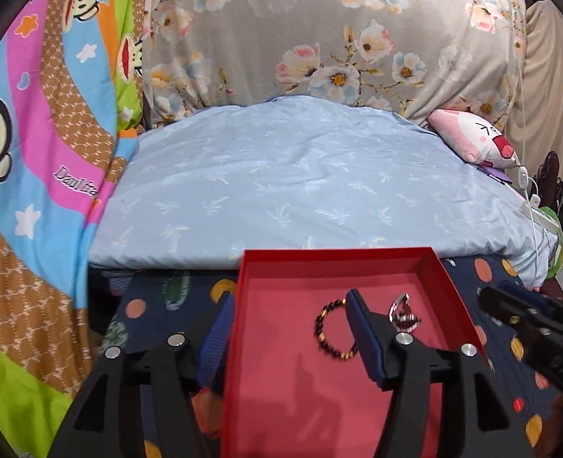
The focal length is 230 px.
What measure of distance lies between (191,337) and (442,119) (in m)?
1.113

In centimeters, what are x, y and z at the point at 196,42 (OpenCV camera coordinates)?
(-34.1, -73.2, 65.2)

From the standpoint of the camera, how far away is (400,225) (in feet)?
1.061

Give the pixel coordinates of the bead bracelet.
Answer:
(337, 333)

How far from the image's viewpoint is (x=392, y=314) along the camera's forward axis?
0.233 metres

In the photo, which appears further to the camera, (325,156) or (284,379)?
(325,156)

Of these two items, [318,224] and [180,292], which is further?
[318,224]

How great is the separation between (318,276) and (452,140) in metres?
0.874

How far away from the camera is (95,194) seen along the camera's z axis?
0.331m

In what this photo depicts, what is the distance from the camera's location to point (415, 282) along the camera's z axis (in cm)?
27.4

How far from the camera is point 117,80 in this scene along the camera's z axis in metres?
0.505

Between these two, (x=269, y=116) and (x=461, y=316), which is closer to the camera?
(x=461, y=316)

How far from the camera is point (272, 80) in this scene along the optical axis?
819 millimetres

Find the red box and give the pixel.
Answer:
[248, 274]

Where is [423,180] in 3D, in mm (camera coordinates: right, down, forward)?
(333, -116, 465)

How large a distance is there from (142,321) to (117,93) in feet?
2.399

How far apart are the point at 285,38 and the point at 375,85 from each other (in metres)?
0.423

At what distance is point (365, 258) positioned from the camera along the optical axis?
26.7 centimetres

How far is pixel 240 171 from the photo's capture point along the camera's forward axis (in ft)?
1.430
